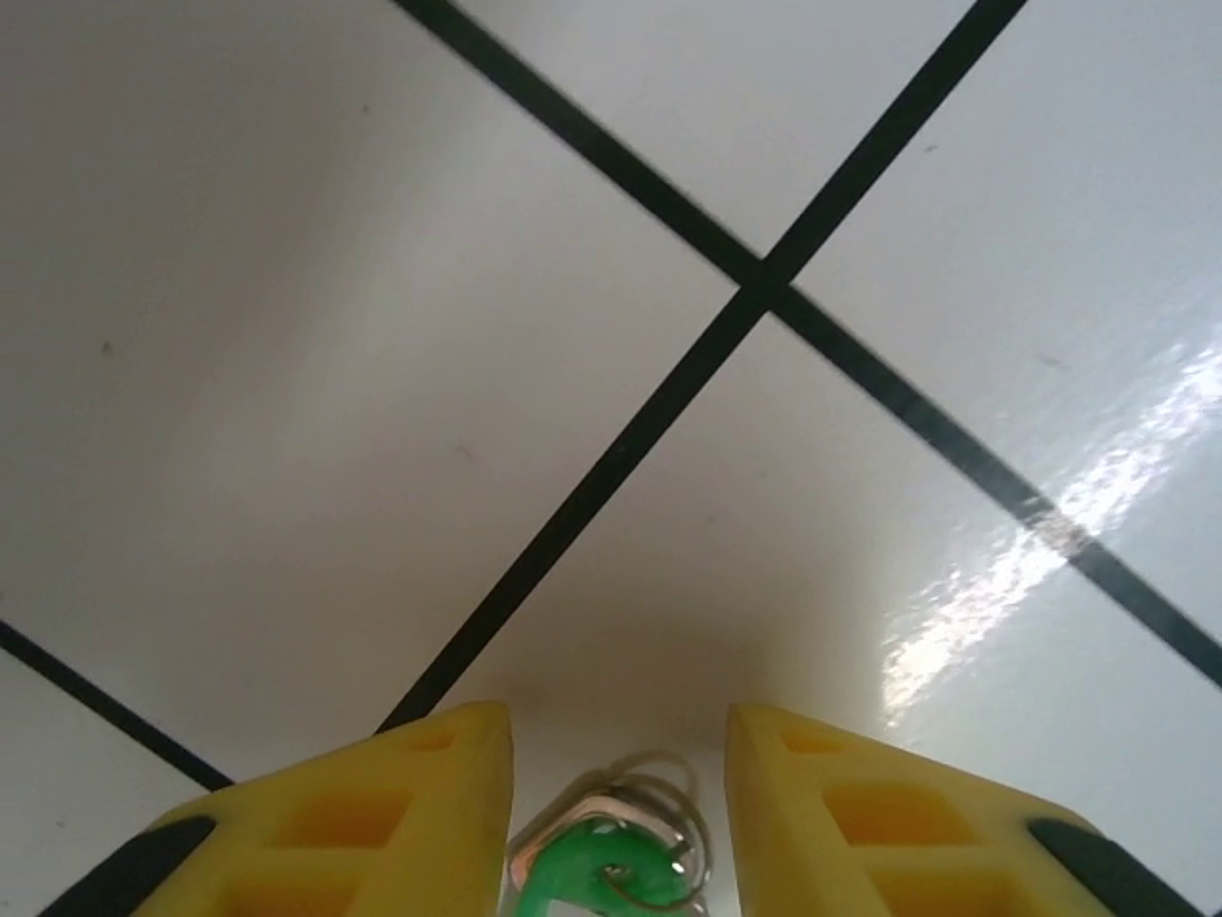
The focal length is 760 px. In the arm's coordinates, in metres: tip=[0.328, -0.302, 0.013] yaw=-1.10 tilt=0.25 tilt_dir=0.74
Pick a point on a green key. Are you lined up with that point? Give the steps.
Green key: at (608, 870)
Where the gripper would land: (621, 715)
Offset right in the picture ≈ -0.002 m
Offset up in the picture ≈ -0.023 m
Picture right, in the arm's axes = (cos(yaw), sin(yaw)) = (cos(-1.10), sin(-1.10)) = (0.454, -0.891)
Picture up, in the arm's axes = (-sin(yaw), cos(yaw)) = (0.891, 0.454)
Move = offset right × picture right + offset up × picture up = -0.002 × (0.454, -0.891) + (-0.023) × (0.891, 0.454) = (-0.021, -0.009) m
Target = tip + move = (0.328, -0.302) + (-0.021, -0.009) = (0.307, -0.311) m
Length of the move = √((-0.021)² + (-0.009)²) = 0.023 m
Lined up (within 0.02 m)? 0.023 ≥ 0.02, so no
